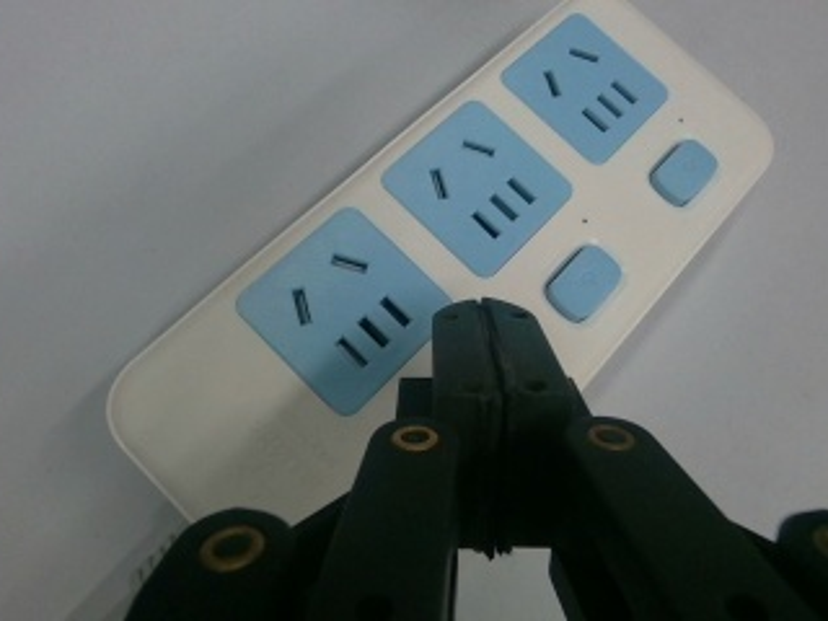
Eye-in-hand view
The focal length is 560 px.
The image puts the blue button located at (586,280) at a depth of 12.7 centimetres.
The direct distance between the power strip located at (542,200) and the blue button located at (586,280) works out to 2.2 centimetres.
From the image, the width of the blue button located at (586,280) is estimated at 1.2 centimetres.
